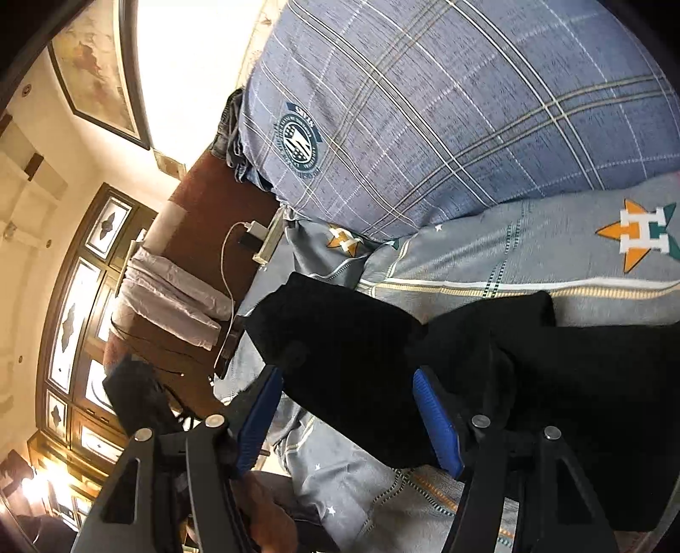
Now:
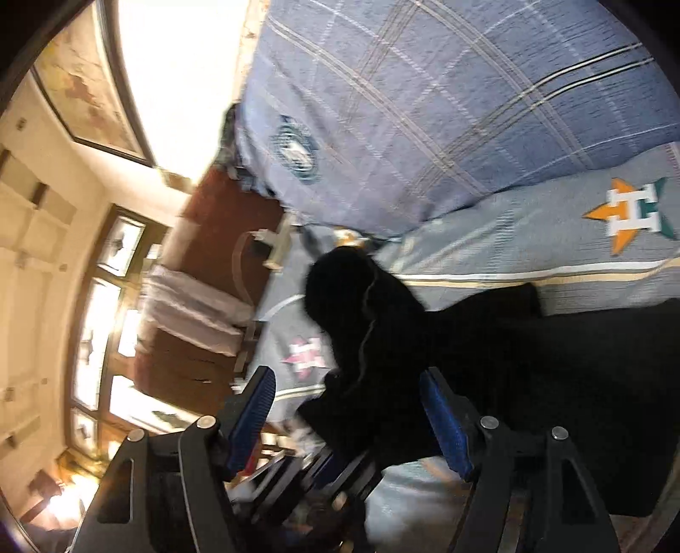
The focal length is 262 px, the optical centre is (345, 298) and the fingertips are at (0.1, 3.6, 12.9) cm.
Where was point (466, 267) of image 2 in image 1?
[468, 275]
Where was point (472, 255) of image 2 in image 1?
[475, 263]
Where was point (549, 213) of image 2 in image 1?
[558, 227]
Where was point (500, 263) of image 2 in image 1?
[504, 273]
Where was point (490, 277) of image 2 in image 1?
[493, 286]
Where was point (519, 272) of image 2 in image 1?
[524, 282]
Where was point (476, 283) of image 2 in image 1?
[479, 291]
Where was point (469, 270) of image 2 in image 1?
[472, 278]
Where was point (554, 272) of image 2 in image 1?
[563, 285]
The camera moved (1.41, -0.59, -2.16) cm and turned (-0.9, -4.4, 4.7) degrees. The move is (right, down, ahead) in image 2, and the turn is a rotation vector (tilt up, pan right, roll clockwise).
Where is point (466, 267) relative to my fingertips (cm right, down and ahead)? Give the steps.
Match in image 1: (468, 275)
Lens distortion: small
Without the rotation = (468, 275) rotated by (0.9, 4.4, -4.7) degrees = (491, 259)
Parallax in x = 491 - 466 = 25 px
Pixels from centre = 491 - 345 = 146 px
Depth = (focal length * move right - pixels from centre * move ahead) / parallax = (262 * 1.41 - 146 * (-2.16)) / 25 = (369.42 - (-315.36)) / 25 = 684.78 / 25 = 27.4 cm
Right of the camera: about 13.7 cm
Down from the camera: about -3.6 cm
From the fingertips = (right, down, depth) - fingertips = (13.7, -3.6, 27.4) - (0.1, 3.6, 12.9) = (13.6, -7.2, 14.5) cm
Between the fingers? no
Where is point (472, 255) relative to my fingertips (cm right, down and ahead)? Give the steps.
Match in image 1: (475, 263)
Lens distortion: small
Without the rotation = (475, 263) rotated by (0.9, 4.4, -4.7) degrees = (498, 245)
Parallax in x = 498 - 472 = 26 px
Pixels from centre = 498 - 345 = 153 px
Depth = (focal length * move right - pixels from centre * move ahead) / parallax = (262 * 1.41 - 153 * (-2.16)) / 26 = (369.42 - (-330.48)) / 26 = 699.9 / 26 = 26.9 cm
Right of the camera: about 14.4 cm
Down from the camera: about -4.9 cm
From the fingertips = (right, down, depth) - fingertips = (14.4, -4.9, 26.9) - (0.1, 3.6, 12.9) = (14.3, -8.5, 14.0) cm
Between the fingers? no
